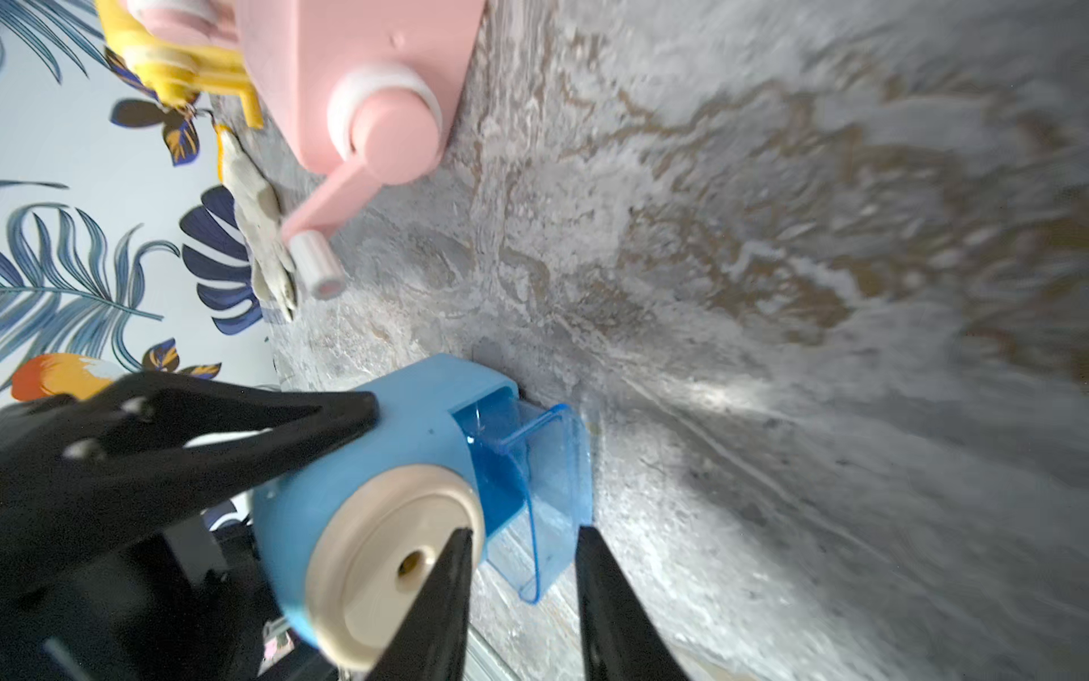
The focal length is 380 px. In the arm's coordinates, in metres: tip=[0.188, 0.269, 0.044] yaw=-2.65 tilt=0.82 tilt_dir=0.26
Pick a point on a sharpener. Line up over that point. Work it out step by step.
Sharpener: pixel (384, 447)
Where the gripper would land: (619, 479)
Error right in the picture ≈ -0.043 m
Error up in the picture ≈ 0.016 m
Picture right, in the arm's axes = (cos(yaw), sin(yaw)) = (cos(-2.65), sin(-2.65)) = (-0.882, -0.472)
Picture up, in the arm's axes = (-sin(yaw), cos(yaw)) = (0.472, -0.882)
Move = error right × picture right + error up × picture up = -0.043 × (-0.882, -0.472) + 0.016 × (0.472, -0.882) = (0.045, 0.006) m
Target = tip + move = (0.188, 0.269) + (0.045, 0.006) = (0.233, 0.275) m
Length of the move = √(0.045² + 0.006²) = 0.045 m
Already lined up (within 0.02 m)? 0.045 ≥ 0.02, so no
